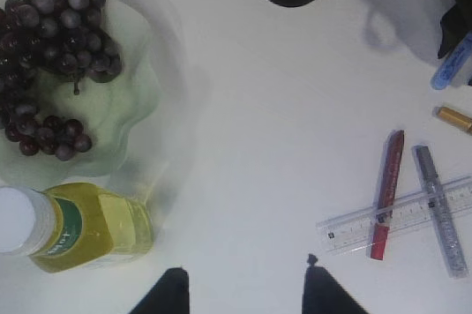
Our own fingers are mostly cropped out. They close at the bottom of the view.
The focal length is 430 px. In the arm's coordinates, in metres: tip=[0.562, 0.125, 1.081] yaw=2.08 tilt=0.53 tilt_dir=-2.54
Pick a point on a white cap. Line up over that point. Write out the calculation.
White cap: pixel (12, 219)
Spot straight below the gripper: (259, 267)
Error right in the image: about -0.135 m
Error up in the image: about 0.032 m
Image right, in the arm's axes = (cos(yaw), sin(yaw)) = (cos(2.08), sin(2.08)) = (-0.487, 0.873)
Image up, in the arm's axes = (-sin(yaw), cos(yaw)) = (-0.873, -0.487)
Move = error right * image right + error up * image up = -0.135 * (-0.487, 0.873) + 0.032 * (-0.873, -0.487) = (0.038, -0.133) m
New position = tip + move = (0.562, 0.125) + (0.038, -0.133) = (0.600, -0.008) m
Distance to move = sqrt(0.038^2 + (-0.133)^2) = 0.138 m
Lined up already (within 0.02 m)? 0.138 >= 0.02, so no
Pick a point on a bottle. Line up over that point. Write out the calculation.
Bottle: pixel (73, 225)
Spot straight below the gripper: (259, 267)
Error right in the image: about -0.120 m
Error up in the image: about 0.031 m
Image right, in the arm's axes = (cos(yaw), sin(yaw)) = (cos(2.08), sin(2.08)) = (-0.487, 0.873)
Image up, in the arm's axes = (-sin(yaw), cos(yaw)) = (-0.873, -0.487)
Move = error right * image right + error up * image up = -0.120 * (-0.487, 0.873) + 0.031 * (-0.873, -0.487) = (0.031, -0.120) m
New position = tip + move = (0.562, 0.125) + (0.031, -0.120) = (0.593, 0.005) m
Distance to move = sqrt(0.031^2 + (-0.120)^2) = 0.124 m
Lined up already (within 0.02 m)? 0.124 >= 0.02, so no
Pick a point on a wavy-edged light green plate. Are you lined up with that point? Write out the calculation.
Wavy-edged light green plate: pixel (110, 107)
Spot straight below the gripper: (259, 267)
Error right in the image: about -0.159 m
Error up in the image: about 0.168 m
Image right, in the arm's axes = (cos(yaw), sin(yaw)) = (cos(2.08), sin(2.08)) = (-0.487, 0.873)
Image up, in the arm's axes = (-sin(yaw), cos(yaw)) = (-0.873, -0.487)
Move = error right * image right + error up * image up = -0.159 * (-0.487, 0.873) + 0.168 * (-0.873, -0.487) = (-0.069, -0.221) m
New position = tip + move = (0.562, 0.125) + (-0.069, -0.221) = (0.493, -0.096) m
Distance to move = sqrt((-0.069)^2 + (-0.221)^2) = 0.232 m
Lined up (within 0.02 m)? 0.232 >= 0.02, so no
